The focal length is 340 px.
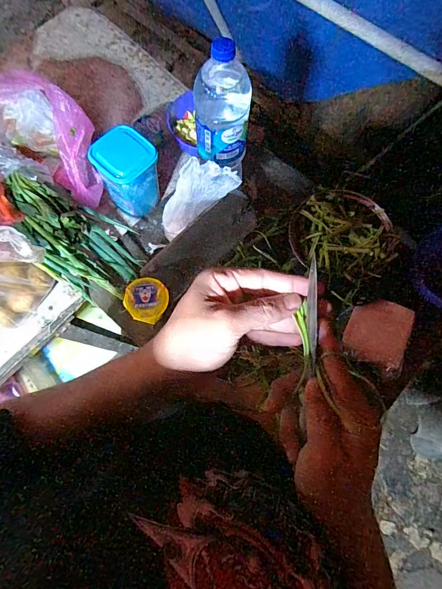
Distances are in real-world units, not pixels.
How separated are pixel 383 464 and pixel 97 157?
1.431 metres

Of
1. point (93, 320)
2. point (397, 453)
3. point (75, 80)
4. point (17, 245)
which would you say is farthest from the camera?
point (397, 453)

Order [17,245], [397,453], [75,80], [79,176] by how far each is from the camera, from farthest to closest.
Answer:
[397,453] → [75,80] → [79,176] → [17,245]

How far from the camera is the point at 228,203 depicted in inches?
23.83

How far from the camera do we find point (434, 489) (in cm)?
126.6

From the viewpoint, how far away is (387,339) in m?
0.594

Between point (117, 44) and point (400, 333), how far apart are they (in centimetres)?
93.0

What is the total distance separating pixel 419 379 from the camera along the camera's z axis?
4.375 feet

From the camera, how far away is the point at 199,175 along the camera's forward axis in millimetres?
494

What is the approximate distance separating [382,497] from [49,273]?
140.0cm

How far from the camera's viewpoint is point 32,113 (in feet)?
2.035

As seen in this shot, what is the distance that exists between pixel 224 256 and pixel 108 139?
29.1cm

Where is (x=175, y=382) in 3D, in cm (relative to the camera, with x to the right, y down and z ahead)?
(-4.2, 8.1, 31.1)

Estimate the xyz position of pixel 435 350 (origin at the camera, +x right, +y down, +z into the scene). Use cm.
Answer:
(83.7, 21.8, 131.9)

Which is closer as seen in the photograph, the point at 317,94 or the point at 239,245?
the point at 239,245

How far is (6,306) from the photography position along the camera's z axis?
604mm

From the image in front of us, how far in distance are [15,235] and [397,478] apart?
1.489m

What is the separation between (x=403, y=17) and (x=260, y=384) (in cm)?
103.6

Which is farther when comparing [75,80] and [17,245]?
[75,80]

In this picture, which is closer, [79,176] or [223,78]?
[223,78]

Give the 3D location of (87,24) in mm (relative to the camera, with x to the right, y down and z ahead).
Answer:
(-335, -677, 848)

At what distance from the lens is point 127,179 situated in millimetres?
592

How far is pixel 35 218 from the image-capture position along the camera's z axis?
1.883ft
